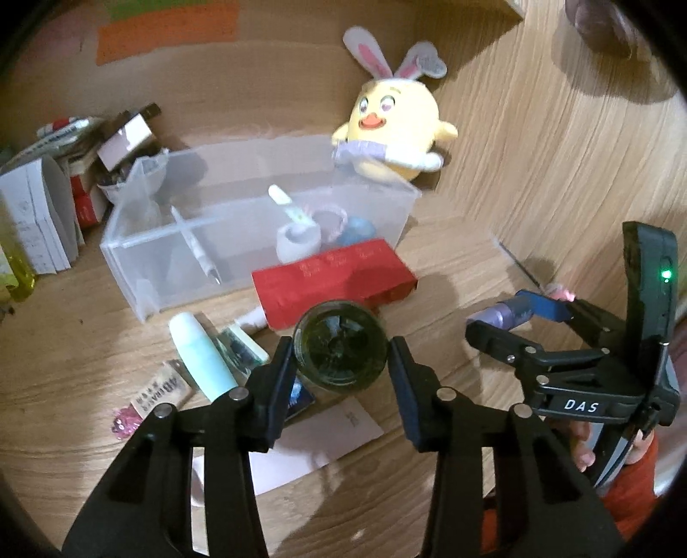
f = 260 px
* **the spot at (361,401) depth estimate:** 15.9 centimeters
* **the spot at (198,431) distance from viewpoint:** 6.2 centimeters
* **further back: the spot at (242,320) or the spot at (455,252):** The spot at (455,252)
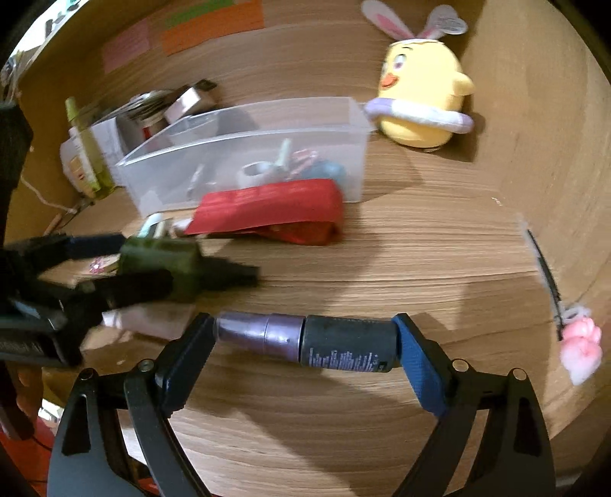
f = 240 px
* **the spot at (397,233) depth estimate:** 18.0 centimeters
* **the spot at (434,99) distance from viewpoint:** 21.1 centimeters
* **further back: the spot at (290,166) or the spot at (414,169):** The spot at (414,169)
